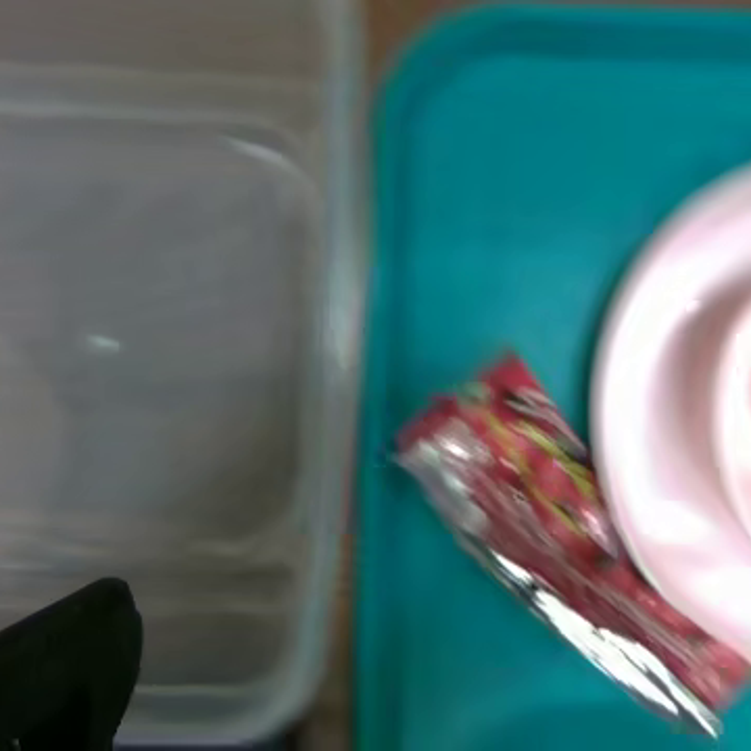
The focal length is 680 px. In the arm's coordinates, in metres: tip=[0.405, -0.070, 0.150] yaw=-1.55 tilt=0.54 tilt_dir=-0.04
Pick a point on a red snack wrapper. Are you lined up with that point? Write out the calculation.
Red snack wrapper: pixel (491, 451)
Where the gripper would land: (435, 509)
Offset right in the image ≈ 0.018 m
Offset up in the image ≈ 0.020 m
Image right, in the arm's axes = (cos(yaw), sin(yaw)) = (cos(-1.55), sin(-1.55)) = (0.021, -1.000)
Image up, in the arm's axes = (-sin(yaw), cos(yaw)) = (1.000, 0.021)
Move = offset right × image right + offset up × image up = 0.018 × (0.021, -1.000) + 0.020 × (1.000, 0.021) = (0.020, -0.018) m
New position = tip + move = (0.405, -0.070) + (0.020, -0.018) = (0.425, -0.088) m
Distance to move = √(0.020² + (-0.018)²) = 0.027 m
Lined up (within 0.02 m)? 0.027 ≥ 0.02, so no
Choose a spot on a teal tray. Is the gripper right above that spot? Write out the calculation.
Teal tray: pixel (566, 115)
Where the gripper would land: (435, 509)
Offset right in the image ≈ 0.047 m
Offset up in the image ≈ 0.146 m
Image right, in the arm's axes = (cos(yaw), sin(yaw)) = (cos(-1.55), sin(-1.55)) = (0.021, -1.000)
Image up, in the arm's axes = (-sin(yaw), cos(yaw)) = (1.000, 0.021)
Move = offset right × image right + offset up × image up = 0.047 × (0.021, -1.000) + 0.146 × (1.000, 0.021) = (0.147, -0.044) m
New position = tip + move = (0.405, -0.070) + (0.147, -0.044) = (0.552, -0.114) m
Distance to move = √(0.147² + (-0.044)²) = 0.153 m
Lined up (within 0.02 m)? 0.153 ≥ 0.02, so no
